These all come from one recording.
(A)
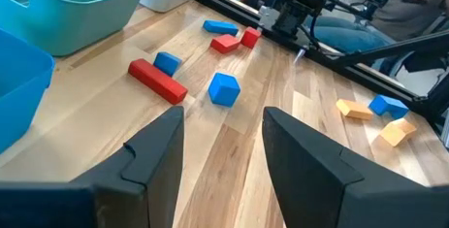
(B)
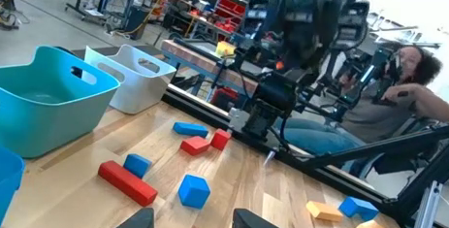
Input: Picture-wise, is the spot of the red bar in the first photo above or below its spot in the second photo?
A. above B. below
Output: A. above
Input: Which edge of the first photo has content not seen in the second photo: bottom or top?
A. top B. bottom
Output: B. bottom
